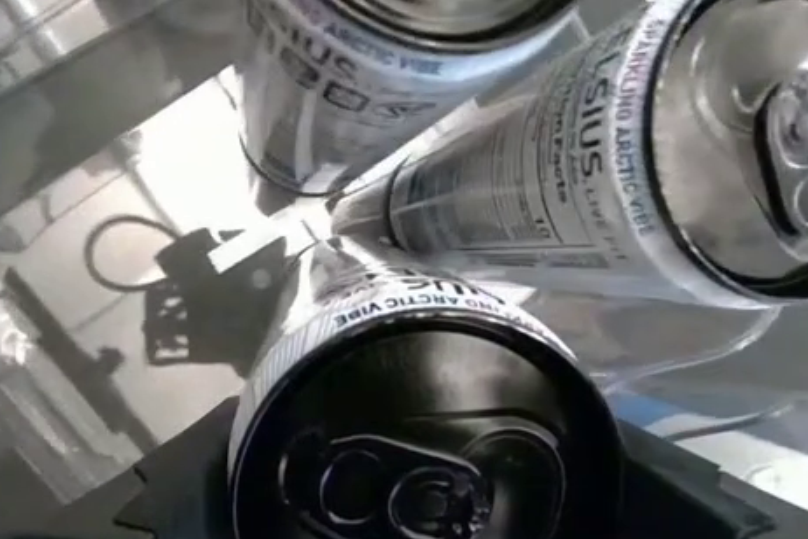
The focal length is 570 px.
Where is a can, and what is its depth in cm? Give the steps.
Location: (424, 452)
Edges: (233, 433), (616, 431)
Apparent span = sqrt((616 - 233)^2 + (433 - 431)^2) = 383 px
Physical span: about 5.6 cm
Distance = focal length * physical span / apparent span = 570 * 5.6 / 383 = 8.3 cm
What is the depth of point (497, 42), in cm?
7.9
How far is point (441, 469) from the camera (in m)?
0.082
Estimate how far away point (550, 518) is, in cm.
8.5
